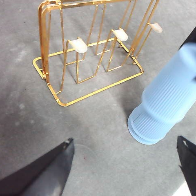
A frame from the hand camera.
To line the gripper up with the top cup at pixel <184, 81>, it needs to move 7.9 cm right.
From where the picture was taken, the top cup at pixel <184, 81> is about 25.4 cm away.
